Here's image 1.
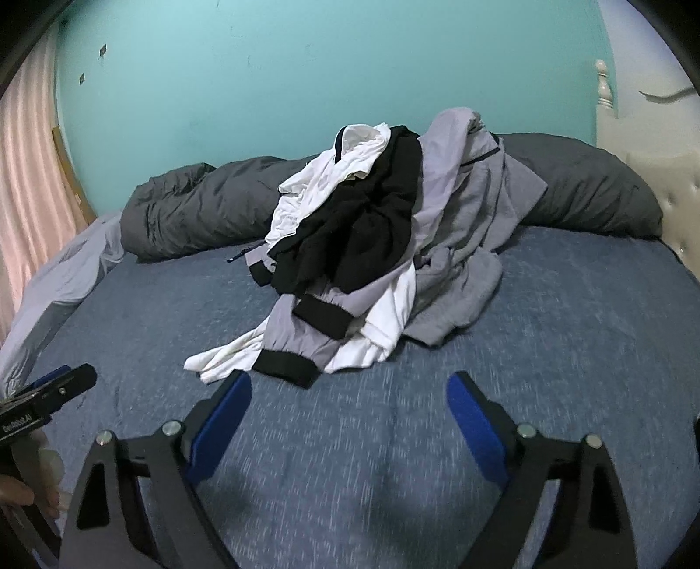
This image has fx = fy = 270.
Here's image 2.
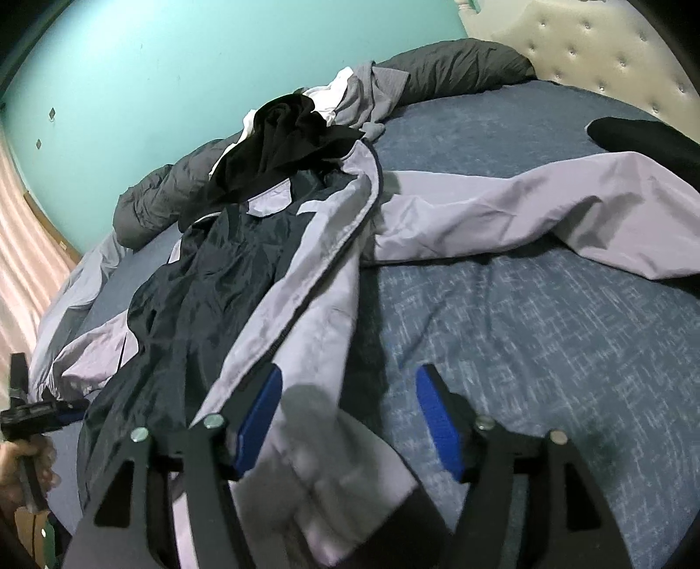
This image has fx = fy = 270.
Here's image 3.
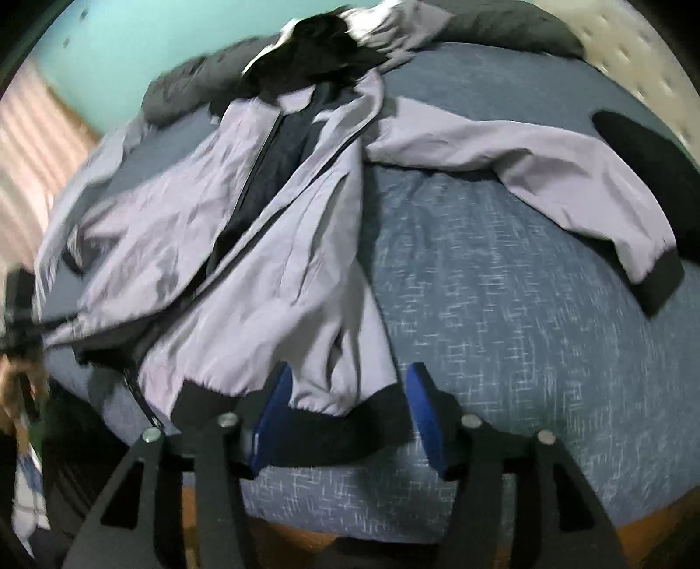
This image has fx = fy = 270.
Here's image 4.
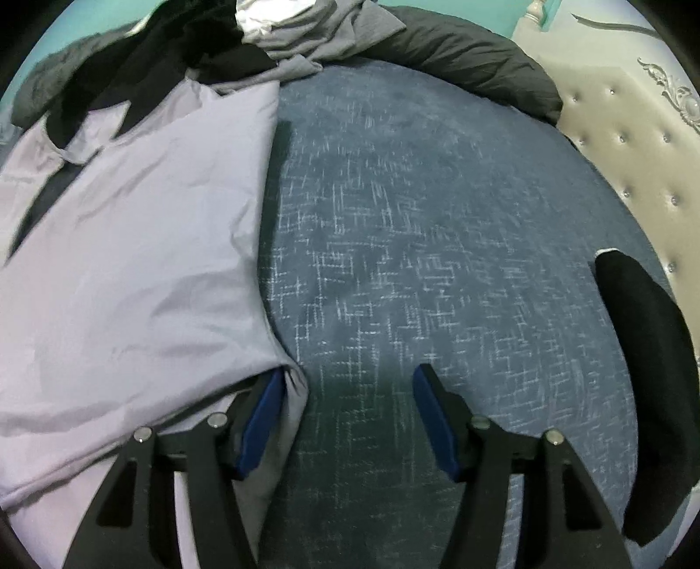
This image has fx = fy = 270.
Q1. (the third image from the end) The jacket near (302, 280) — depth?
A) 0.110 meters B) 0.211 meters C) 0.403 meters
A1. B

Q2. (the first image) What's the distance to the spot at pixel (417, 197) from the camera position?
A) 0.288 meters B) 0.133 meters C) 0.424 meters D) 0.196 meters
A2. C

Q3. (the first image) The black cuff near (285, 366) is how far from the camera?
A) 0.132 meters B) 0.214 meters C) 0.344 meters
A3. C

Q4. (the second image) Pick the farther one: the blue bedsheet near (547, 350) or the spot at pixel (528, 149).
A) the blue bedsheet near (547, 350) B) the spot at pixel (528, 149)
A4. B

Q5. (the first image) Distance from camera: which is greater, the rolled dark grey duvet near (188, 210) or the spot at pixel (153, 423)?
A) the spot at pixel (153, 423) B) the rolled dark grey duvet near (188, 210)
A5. B

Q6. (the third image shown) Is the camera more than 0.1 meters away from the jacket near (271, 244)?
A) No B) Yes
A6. B

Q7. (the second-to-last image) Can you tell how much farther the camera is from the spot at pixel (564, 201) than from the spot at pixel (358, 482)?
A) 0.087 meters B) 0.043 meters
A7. B

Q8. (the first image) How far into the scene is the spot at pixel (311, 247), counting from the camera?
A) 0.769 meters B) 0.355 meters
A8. B

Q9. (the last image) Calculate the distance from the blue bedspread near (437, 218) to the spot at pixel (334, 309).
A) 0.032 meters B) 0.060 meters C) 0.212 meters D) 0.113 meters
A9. D

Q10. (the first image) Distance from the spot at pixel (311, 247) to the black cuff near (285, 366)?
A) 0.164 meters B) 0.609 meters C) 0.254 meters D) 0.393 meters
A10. A

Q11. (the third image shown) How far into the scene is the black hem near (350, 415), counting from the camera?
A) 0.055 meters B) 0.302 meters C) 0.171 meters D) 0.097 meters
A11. C

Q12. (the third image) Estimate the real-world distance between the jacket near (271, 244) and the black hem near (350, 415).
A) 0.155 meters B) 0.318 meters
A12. A

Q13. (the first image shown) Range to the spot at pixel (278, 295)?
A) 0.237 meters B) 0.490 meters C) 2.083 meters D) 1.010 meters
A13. B

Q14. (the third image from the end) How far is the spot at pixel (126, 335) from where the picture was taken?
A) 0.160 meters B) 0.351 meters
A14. B

